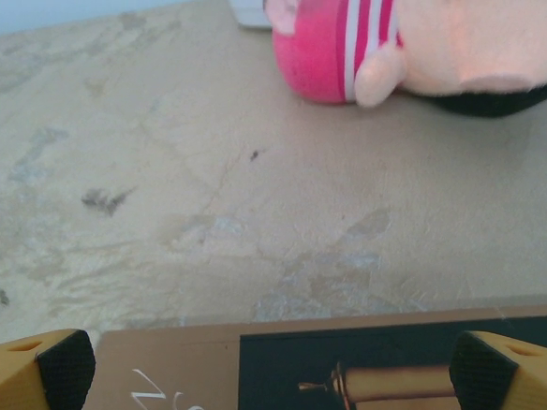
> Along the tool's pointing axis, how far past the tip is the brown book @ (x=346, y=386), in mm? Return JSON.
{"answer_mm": 26}
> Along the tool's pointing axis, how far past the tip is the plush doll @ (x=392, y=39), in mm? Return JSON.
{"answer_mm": 152}
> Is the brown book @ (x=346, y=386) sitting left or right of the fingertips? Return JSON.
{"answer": "right"}
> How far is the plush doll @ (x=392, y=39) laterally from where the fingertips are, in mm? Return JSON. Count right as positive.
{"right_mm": 65}
